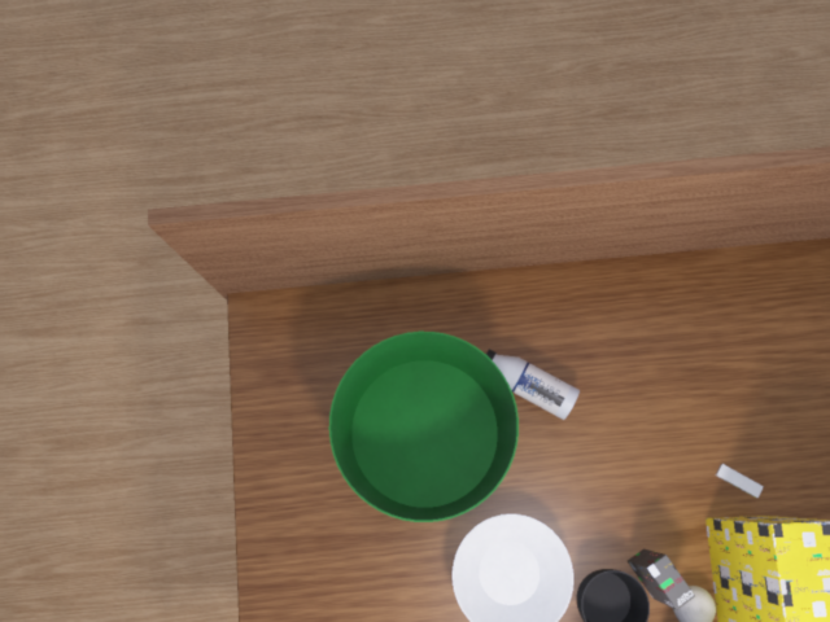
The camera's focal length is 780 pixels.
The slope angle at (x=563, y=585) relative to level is 53°.
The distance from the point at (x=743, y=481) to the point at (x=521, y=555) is 345 millimeters.
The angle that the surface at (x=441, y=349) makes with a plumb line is 6°.
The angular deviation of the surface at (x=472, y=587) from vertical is 38°.
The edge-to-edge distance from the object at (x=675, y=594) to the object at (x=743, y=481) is 154 millimeters.
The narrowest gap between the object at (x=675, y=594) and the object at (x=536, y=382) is 216 millimeters.
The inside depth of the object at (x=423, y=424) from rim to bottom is 144 millimeters.
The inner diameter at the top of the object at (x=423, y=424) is 248 millimeters.
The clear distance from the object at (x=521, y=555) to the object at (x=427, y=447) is 33 millimeters.
